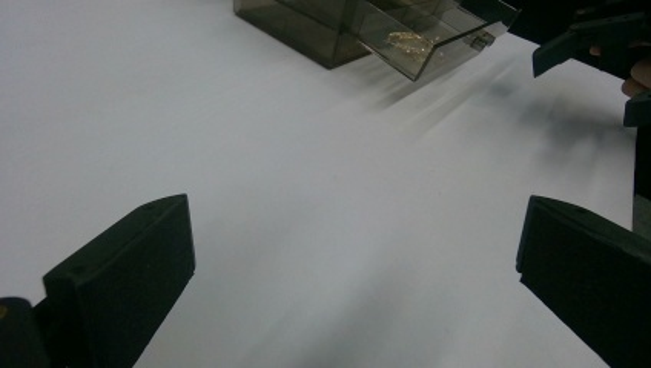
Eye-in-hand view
<question>What distance is the spot at pixel [0, 255] from the camera at? Reply in plain English.</question>
<answer>From the viewpoint of this photo, the spot at pixel [0, 255] is 139 mm away.</answer>
<question>What's the distance to the spot at pixel [415, 163] from the camera position? Reply in plain English.</question>
<answer>From the lens, the spot at pixel [415, 163] is about 237 mm away.</answer>
<question>What is the direct line distance between the spot at pixel [338, 299] and the spot at pixel [329, 224]? Reply in plain English.</question>
<answer>The distance separating the spot at pixel [338, 299] and the spot at pixel [329, 224] is roughly 43 mm.</answer>
<question>how far the spot at pixel [115, 200] from the spot at pixel [79, 39]
Reply in plain English.</question>
<answer>A string stretched from the spot at pixel [115, 200] to the spot at pixel [79, 39] would measure 174 mm.</answer>
<question>Compute the depth of the spot at pixel [329, 224] in camera coordinates. Reply in plain English.</question>
<answer>From the lens, the spot at pixel [329, 224] is about 185 mm away.</answer>
<question>Report the depth value at the spot at pixel [436, 59]. Reply in plain English.</question>
<answer>From the lens, the spot at pixel [436, 59] is about 267 mm away.</answer>
<question>Tell me the distance between the spot at pixel [0, 255] and the spot at pixel [415, 163]. Reply in plain English.</question>
<answer>Straight-line distance, the spot at pixel [0, 255] to the spot at pixel [415, 163]: 227 mm.</answer>
